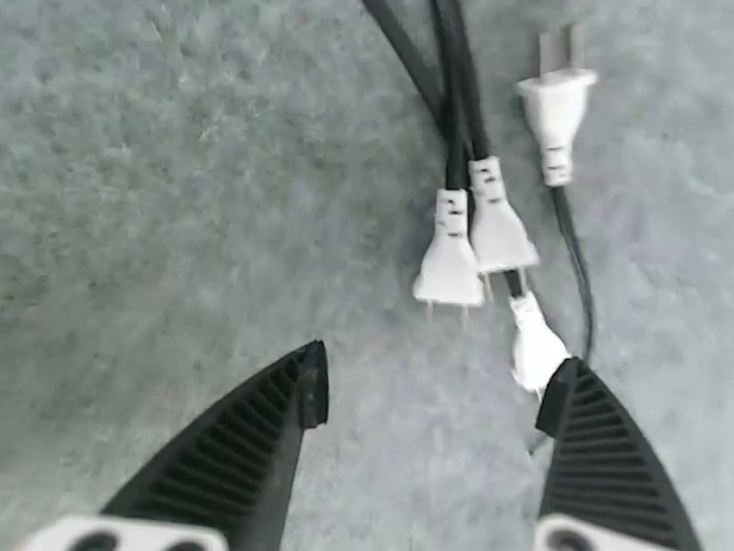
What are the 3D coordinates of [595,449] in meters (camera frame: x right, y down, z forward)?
(0.040, 0.031, 0.095)

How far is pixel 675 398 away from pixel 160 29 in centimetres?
25.5

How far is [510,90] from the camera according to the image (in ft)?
0.587

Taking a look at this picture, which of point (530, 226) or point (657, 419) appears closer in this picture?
point (530, 226)

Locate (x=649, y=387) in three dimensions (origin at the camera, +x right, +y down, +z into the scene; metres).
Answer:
(0.127, 0.050, 0.241)

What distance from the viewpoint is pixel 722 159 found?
212mm

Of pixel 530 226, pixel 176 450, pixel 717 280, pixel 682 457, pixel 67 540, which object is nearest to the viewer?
pixel 67 540

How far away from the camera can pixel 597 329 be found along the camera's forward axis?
8.75 inches

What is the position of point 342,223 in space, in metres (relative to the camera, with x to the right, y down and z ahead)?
(-0.008, -0.017, 0.176)

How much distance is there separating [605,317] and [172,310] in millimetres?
168

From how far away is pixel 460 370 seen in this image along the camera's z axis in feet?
0.681

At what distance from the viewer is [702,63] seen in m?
0.196

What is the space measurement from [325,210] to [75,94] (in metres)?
0.075

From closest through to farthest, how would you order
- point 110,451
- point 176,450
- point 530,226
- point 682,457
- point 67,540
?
point 67,540
point 176,450
point 110,451
point 530,226
point 682,457

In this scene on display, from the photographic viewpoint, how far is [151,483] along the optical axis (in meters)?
0.084

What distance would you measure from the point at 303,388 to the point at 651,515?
0.068 m

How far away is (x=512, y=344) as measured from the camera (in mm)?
211

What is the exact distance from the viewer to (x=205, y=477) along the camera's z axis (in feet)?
0.289

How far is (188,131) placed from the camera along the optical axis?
154mm

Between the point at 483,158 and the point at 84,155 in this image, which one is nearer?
the point at 84,155

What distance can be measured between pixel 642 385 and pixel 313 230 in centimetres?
16.7

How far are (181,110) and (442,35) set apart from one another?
0.082m

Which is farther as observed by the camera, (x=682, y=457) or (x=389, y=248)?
(x=682, y=457)
